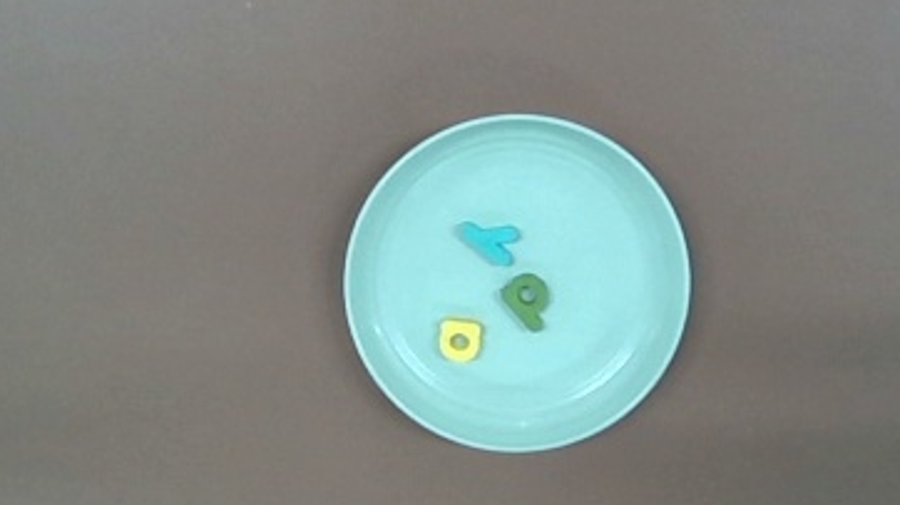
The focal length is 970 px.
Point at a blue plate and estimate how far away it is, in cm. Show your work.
Position in the image: (518, 272)
Edge pixels: (346, 283), (689, 283)
Apparent span = 689 − 346 = 343 px
True span ≈ 19.8 cm
Depth = focal length × true span ÷ apparent span = 970 × 19.8 ÷ 343 = 56.0 cm
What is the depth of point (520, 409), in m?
0.581
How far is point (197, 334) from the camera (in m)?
0.588
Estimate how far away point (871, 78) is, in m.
0.553
